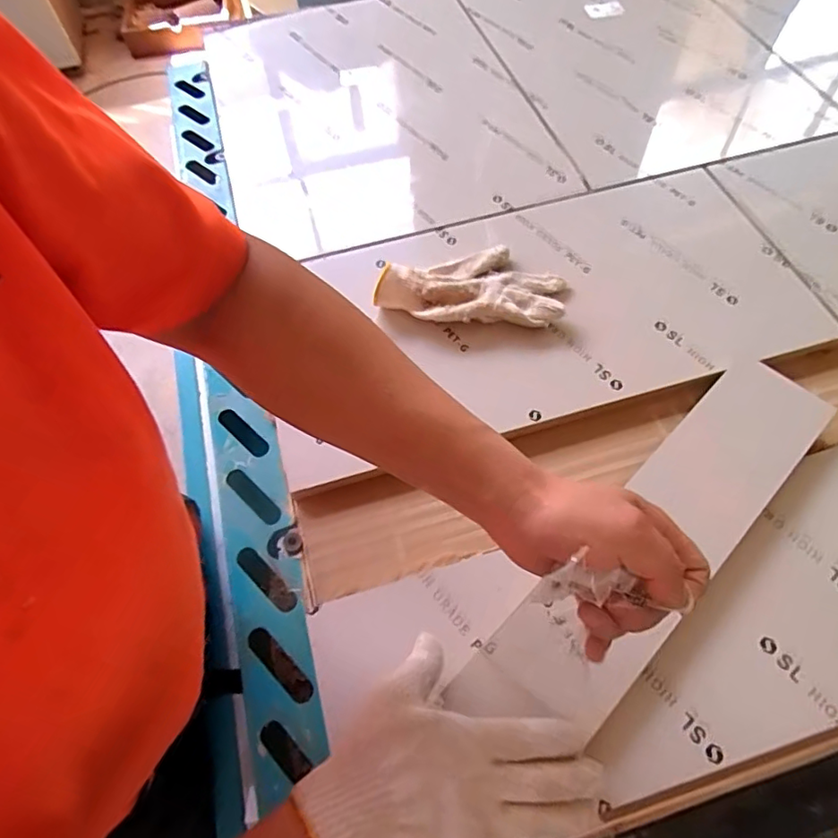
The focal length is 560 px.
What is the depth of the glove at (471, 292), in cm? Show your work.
Endpoints: (378, 279), (569, 290)
Real size ≈ 21.4 cm
Size in pixels = √((569 − 378)² + (290 − 279)²) = 191 px
Depth = focal length × real size ÷ size in pixels = 560 × 21.4 ÷ 191 = 62.7 cm
